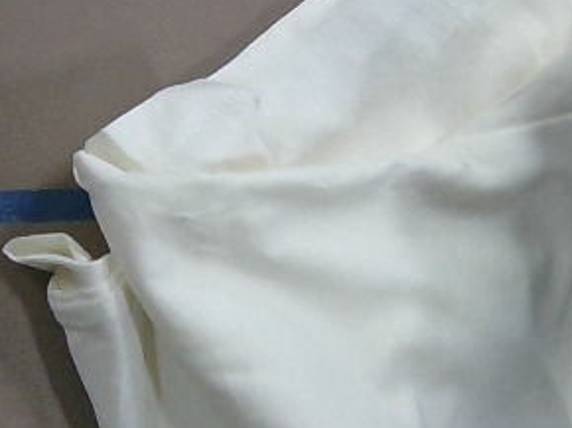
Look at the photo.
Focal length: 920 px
(1) What distance separates the point at column 346, row 215 from the camera?
Solution: It's roughly 0.327 metres from the lens.
(2) which one closer to camera, the point at column 178, row 369 or the point at column 393, row 42?
Solution: Pretty sure it's the point at column 178, row 369.
(3) What's the range from the camera to the point at column 105, row 229?
Solution: Around 0.275 metres.
(4) Quick one: depth of the point at column 328, row 115?
Solution: About 0.337 metres.
(5) Estimate how far from the lens the point at column 269, row 312 is.
Solution: 0.300 metres from the camera.
(6) Tell me how far into the scene the point at column 225, row 18 sits, measured from the camera.
Solution: 0.323 metres.
(7) How far would I have to move to get from the point at column 328, row 115 to the point at column 346, row 215 in a straight line?
Solution: They're about 0.039 metres apart.
